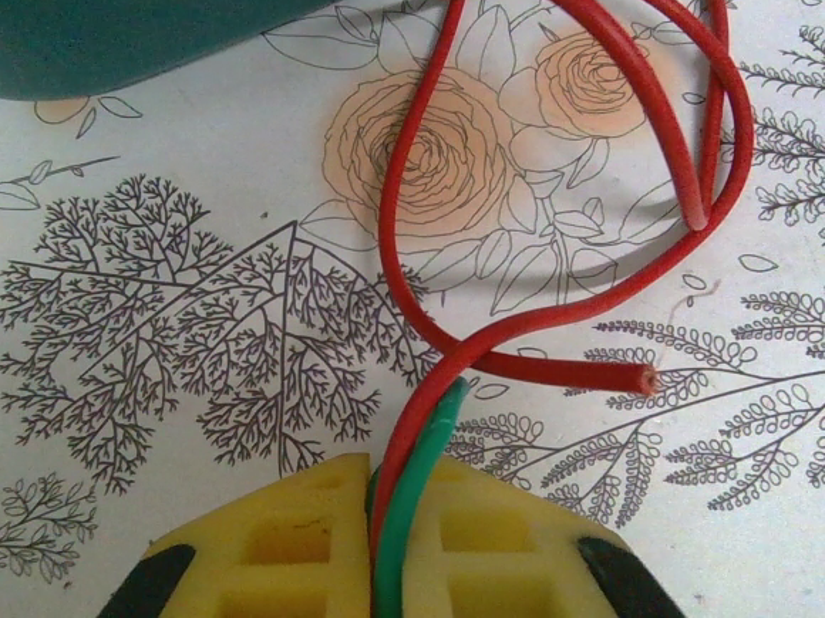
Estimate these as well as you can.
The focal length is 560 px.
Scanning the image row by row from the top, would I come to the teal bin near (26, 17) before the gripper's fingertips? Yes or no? yes
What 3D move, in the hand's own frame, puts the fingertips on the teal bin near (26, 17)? 2.2 inches to the left / 2.8 inches up / 1.0 inches forward
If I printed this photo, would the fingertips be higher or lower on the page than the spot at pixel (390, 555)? higher
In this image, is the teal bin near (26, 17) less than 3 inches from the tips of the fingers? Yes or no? no
